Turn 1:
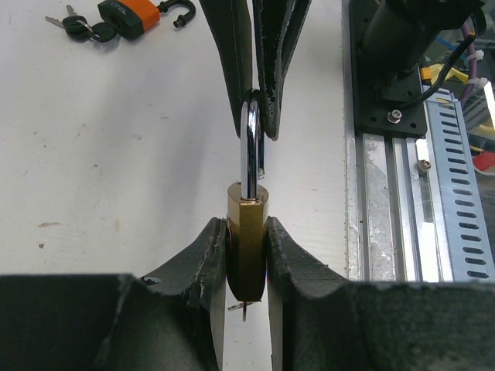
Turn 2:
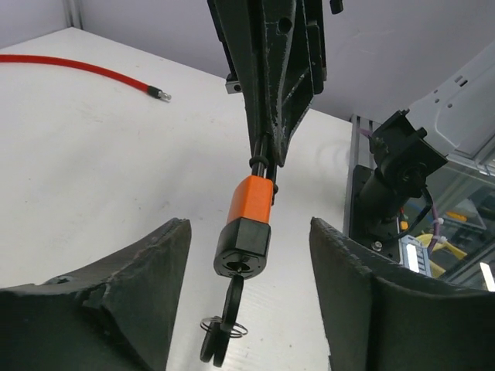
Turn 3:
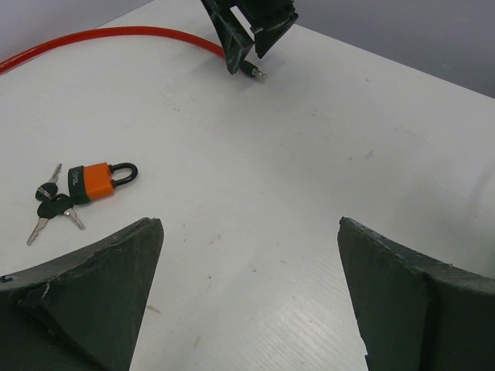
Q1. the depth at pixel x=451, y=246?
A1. Approximately 29.7 cm

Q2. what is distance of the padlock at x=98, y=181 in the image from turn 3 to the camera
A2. Approximately 32.9 cm

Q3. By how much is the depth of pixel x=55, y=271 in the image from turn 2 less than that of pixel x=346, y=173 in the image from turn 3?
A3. 4.8 cm

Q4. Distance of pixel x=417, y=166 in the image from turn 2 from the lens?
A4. Approximately 36.7 cm

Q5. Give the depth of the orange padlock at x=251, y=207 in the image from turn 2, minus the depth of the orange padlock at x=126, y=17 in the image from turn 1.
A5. -14.7 cm

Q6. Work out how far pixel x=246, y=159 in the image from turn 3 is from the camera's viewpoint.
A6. Approximately 36.6 cm

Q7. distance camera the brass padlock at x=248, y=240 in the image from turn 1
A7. Approximately 11.3 cm

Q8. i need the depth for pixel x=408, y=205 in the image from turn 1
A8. Approximately 26.7 cm

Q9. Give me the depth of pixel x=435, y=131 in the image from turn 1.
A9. Approximately 30.2 cm

